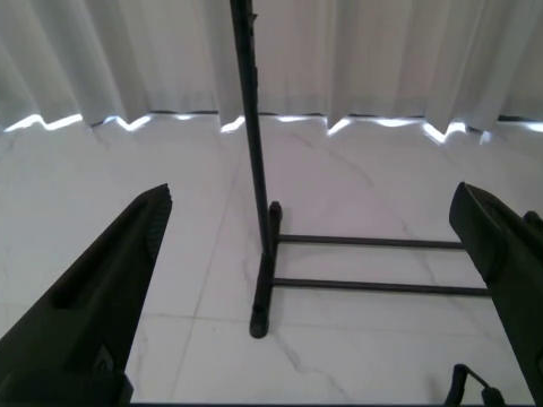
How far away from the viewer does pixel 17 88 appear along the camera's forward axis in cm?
140.8

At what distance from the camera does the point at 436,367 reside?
74.3 cm

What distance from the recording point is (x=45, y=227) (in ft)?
3.57

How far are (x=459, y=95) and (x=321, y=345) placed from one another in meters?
0.99

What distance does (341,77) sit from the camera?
1.28 metres

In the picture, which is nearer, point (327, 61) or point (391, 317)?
point (391, 317)

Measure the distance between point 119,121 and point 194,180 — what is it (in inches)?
20.35

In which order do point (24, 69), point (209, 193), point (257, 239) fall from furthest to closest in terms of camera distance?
1. point (24, 69)
2. point (209, 193)
3. point (257, 239)

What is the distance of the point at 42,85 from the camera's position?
1.39 meters

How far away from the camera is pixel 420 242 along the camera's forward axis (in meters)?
0.98

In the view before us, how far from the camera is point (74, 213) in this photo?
1125 millimetres

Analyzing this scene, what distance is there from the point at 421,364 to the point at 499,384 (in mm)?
151

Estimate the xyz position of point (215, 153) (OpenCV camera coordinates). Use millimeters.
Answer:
(-197, -180, 1315)

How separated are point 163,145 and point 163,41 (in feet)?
1.19

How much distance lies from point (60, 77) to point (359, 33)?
1.09 metres

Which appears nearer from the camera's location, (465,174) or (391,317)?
(391,317)

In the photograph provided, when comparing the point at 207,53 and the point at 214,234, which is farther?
the point at 207,53

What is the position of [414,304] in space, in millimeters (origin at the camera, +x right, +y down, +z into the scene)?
(338, 239, 851)

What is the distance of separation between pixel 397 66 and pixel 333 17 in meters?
0.29

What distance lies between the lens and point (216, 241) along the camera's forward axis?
102.1cm

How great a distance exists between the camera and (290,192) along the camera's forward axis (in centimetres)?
115.1

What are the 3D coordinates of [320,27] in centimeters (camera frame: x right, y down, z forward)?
(16.3, -57.6, 119.2)

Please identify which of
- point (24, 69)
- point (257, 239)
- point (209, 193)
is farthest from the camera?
point (24, 69)
